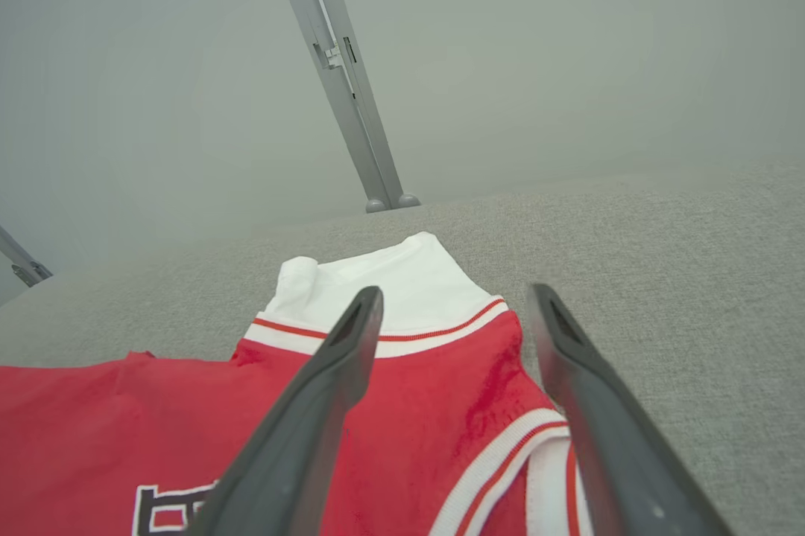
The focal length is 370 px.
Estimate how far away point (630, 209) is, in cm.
27.8
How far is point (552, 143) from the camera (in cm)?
59.6
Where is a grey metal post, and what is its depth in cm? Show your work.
Location: (352, 111)
Endpoints: (332, 111), (373, 95)
Apparent size = sqrt((373 - 332)**2 + (111 - 95)**2) = 44 px
Actual size ~ 7.5 cm
Depth = focal length * actual size / apparent size = 370 * 7.5 / 44 = 63.1 cm
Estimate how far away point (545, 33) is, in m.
0.503
